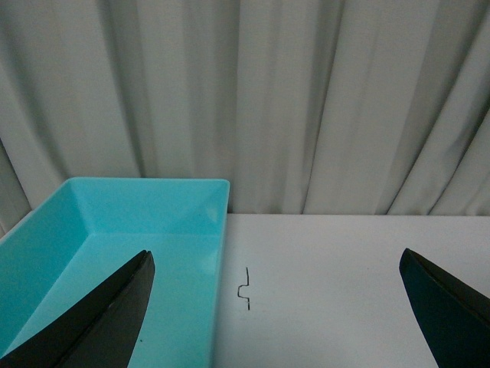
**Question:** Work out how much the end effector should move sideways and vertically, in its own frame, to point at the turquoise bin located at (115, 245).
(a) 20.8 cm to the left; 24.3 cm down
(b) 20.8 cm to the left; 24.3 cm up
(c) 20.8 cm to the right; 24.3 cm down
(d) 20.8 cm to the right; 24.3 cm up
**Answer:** (a) 20.8 cm to the left; 24.3 cm down

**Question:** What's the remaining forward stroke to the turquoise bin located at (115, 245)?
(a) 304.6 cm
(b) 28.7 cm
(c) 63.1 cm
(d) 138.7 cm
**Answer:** (b) 28.7 cm

